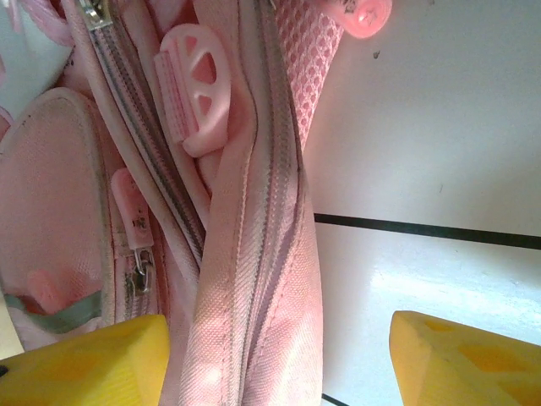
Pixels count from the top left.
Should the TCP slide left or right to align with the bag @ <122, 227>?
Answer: Going by the photo, left.
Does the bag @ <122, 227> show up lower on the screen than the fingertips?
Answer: No.
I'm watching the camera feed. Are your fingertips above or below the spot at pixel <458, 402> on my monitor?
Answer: The fingertips appear above the spot at pixel <458, 402> in the photo.
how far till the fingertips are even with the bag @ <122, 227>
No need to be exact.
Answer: 3 centimetres ahead.
